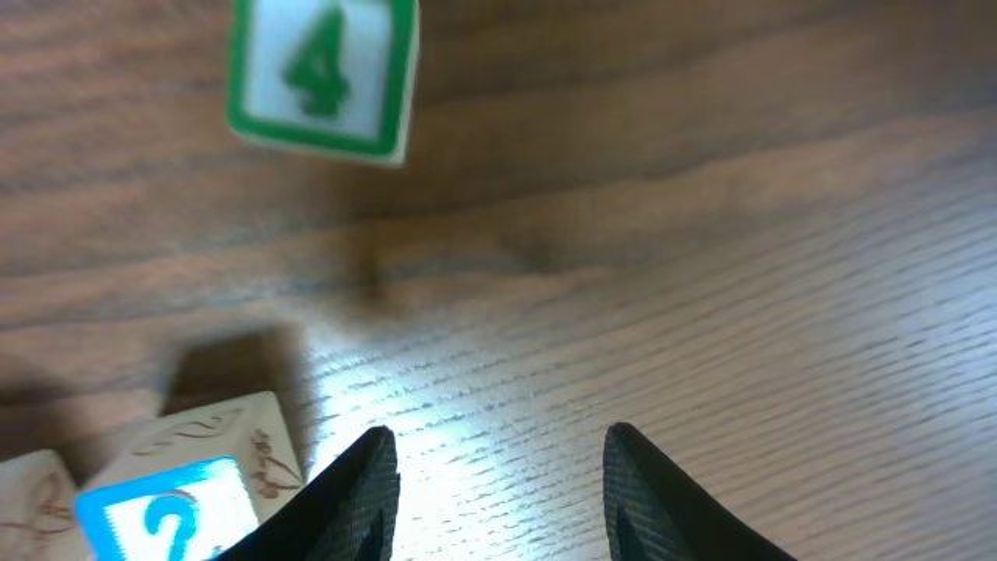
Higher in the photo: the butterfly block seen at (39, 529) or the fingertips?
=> the fingertips
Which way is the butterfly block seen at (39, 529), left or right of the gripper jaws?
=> left
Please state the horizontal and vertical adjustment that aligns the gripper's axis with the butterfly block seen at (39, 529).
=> 10.0 cm left; 2.5 cm down
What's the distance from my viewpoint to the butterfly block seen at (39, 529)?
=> roughly 11.1 cm
